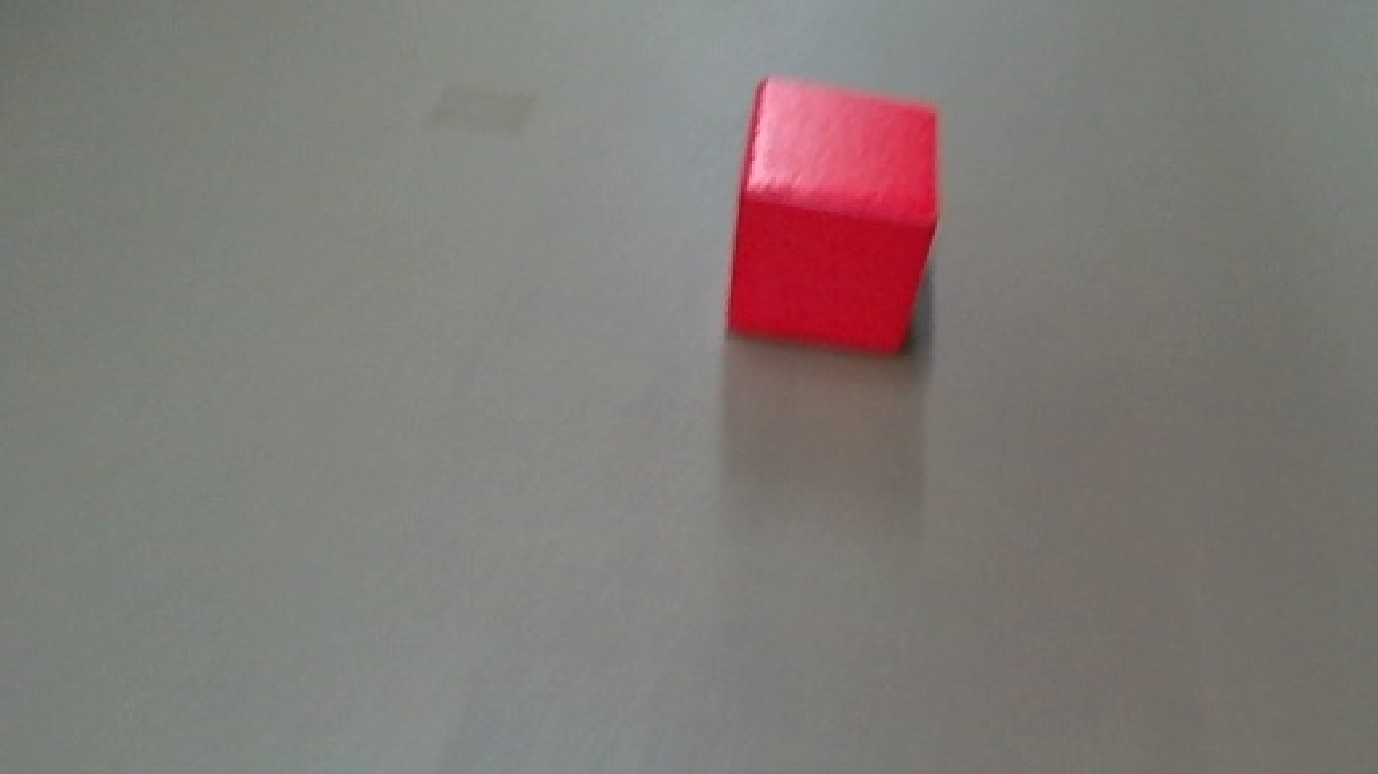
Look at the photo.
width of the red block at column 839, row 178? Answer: 4.7 centimetres
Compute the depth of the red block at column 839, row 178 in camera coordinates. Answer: 25.2 centimetres
